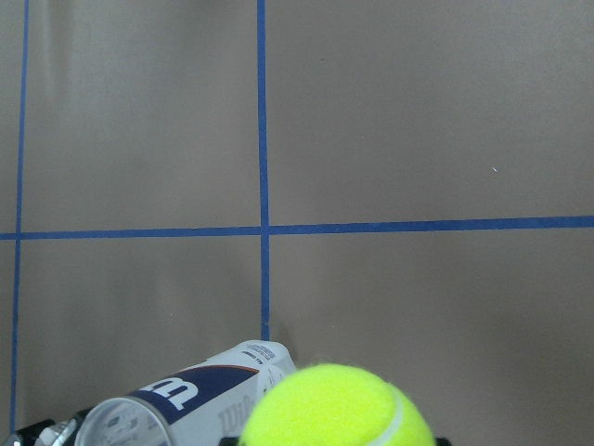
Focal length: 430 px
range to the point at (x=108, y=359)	55.8 cm
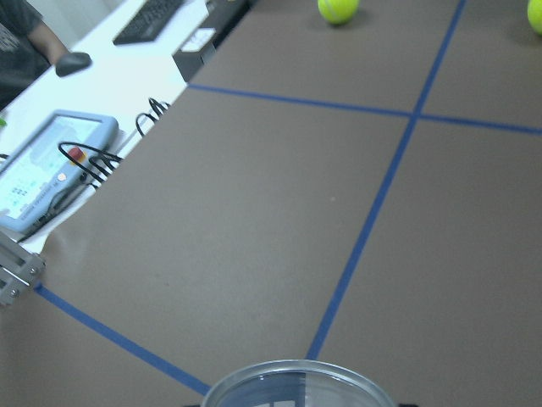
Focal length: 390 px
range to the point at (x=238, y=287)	42.6 cm
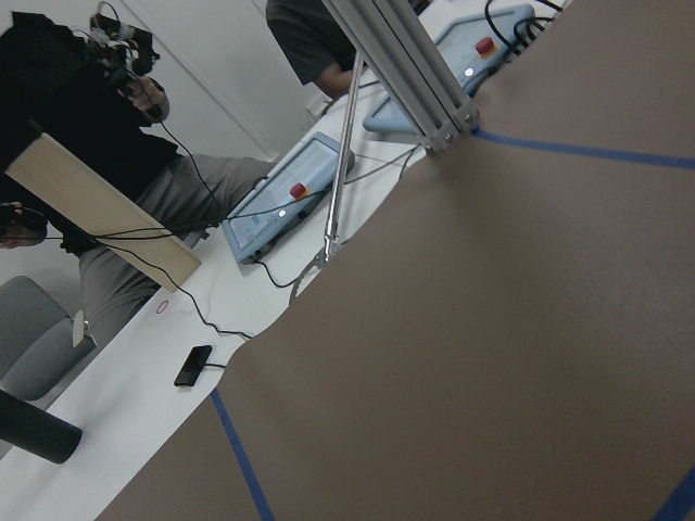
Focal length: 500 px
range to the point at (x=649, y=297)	31.1 cm
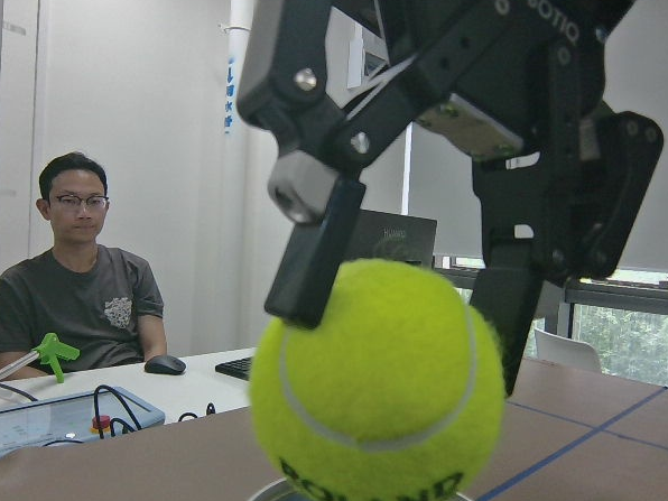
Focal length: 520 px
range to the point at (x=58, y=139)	236.8 cm
